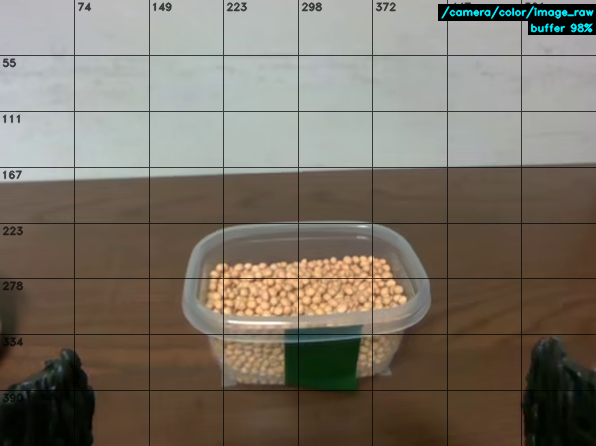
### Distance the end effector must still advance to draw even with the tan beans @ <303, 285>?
19 centimeters

